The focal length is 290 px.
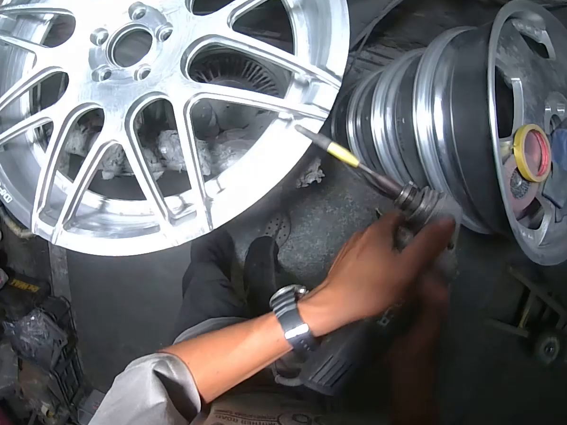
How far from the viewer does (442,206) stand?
0.25 metres

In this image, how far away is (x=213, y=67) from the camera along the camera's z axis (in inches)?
29.74

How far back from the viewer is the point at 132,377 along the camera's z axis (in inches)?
8.92

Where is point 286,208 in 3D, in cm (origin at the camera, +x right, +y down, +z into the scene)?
(1.1, -1.6, 115.4)

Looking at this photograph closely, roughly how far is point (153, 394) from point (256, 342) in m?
0.11

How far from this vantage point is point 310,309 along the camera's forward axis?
249 mm

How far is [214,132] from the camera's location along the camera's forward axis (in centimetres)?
86.6

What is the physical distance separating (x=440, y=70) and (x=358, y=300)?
0.48m

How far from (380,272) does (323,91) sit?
0.20 m

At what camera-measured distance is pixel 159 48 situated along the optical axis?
0.32 m

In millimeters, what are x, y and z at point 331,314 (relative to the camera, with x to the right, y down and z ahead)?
(43, 90, 245)

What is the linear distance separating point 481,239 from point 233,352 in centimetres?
144.1

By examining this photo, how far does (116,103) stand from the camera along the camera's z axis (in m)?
0.31

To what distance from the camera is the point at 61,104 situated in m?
0.29

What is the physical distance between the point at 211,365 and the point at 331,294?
0.431 feet

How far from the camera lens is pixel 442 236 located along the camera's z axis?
0.766 ft

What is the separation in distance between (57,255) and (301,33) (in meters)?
1.43

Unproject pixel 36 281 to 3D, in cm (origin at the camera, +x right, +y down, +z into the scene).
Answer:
(-128.6, 34.0, 107.9)
